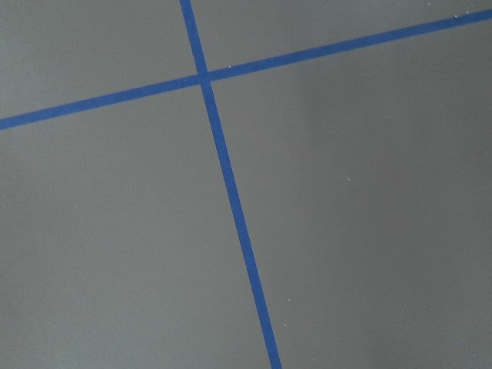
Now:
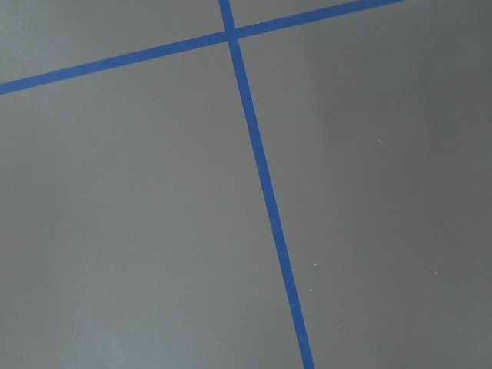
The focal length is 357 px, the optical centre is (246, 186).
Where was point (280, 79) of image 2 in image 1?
[253, 120]
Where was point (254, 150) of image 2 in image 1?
[227, 190]
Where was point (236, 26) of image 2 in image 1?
[208, 70]
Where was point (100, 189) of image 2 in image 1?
[72, 232]
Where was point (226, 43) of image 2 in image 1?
[198, 86]
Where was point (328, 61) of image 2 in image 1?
[298, 102]
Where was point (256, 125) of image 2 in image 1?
[229, 165]
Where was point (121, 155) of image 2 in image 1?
[93, 197]
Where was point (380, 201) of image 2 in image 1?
[352, 238]
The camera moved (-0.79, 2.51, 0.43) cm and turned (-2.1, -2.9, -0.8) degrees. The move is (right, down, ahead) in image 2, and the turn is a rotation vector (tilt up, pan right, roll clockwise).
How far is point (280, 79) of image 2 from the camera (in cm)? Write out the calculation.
Match in image 1: (253, 120)
Lens distortion: small
Without the rotation = (253, 120) rotated by (2.1, 2.9, 0.8) degrees = (272, 106)
Disparity in y = 106 − 79 = 27 px
Pixels from centre = 106 − 186 = -80 px
Depth = (focal length × move down − pixels from centre × move ahead) / disparity = (357 × 2.51 − (-80) × 0.43) / 27 = (896.07 − (-34.4)) / 27 = 930.47 / 27 = 34.5 cm
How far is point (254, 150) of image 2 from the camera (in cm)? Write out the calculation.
Match in image 1: (227, 190)
Lens distortion: small
Without the rotation = (227, 190) rotated by (2.1, 2.9, 0.8) degrees = (245, 177)
Disparity in y = 177 − 150 = 27 px
Pixels from centre = 177 − 186 = -9 px
Depth = (focal length × move down − pixels from centre × move ahead) / disparity = (357 × 2.51 − (-9) × 0.43) / 27 = (896.07 − (-3.87)) / 27 = 899.94 / 27 = 33.3 cm
